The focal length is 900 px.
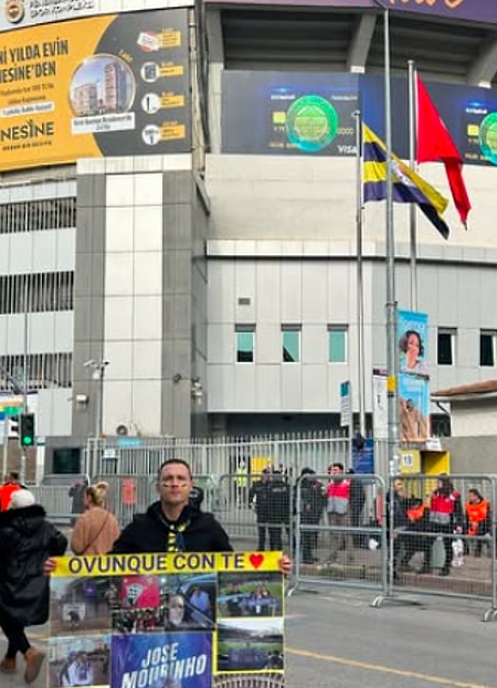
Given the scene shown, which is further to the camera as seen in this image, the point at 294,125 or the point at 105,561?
the point at 294,125

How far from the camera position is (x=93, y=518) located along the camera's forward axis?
9.02m

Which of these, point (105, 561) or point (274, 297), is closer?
point (105, 561)

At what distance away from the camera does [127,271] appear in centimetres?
4105

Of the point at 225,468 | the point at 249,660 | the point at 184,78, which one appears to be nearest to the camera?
the point at 249,660

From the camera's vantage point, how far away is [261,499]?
1494 cm

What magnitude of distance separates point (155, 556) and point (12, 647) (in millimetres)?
4313

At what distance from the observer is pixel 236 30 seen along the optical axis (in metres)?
47.7

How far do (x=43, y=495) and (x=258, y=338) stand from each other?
19529 mm

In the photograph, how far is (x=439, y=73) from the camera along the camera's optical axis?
1981 inches

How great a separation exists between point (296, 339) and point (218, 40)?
1631 cm

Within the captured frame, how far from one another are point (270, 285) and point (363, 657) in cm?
3744

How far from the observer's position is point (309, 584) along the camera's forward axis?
13783 millimetres

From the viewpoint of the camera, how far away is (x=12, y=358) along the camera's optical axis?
142ft

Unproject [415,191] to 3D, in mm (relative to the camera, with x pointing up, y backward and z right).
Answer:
(3434, -20302, 3772)

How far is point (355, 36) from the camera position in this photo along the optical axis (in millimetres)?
47131

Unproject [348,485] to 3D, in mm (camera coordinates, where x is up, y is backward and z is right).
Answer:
(-2078, -13155, 1469)

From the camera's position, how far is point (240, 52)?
48.8 metres

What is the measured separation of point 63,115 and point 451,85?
20328mm

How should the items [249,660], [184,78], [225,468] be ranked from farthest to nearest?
[184,78], [225,468], [249,660]

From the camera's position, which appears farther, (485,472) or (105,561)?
(485,472)

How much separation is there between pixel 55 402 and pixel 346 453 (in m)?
24.4

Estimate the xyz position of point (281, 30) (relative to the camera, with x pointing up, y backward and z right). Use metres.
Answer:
(16.58, -47.87, 1.73)
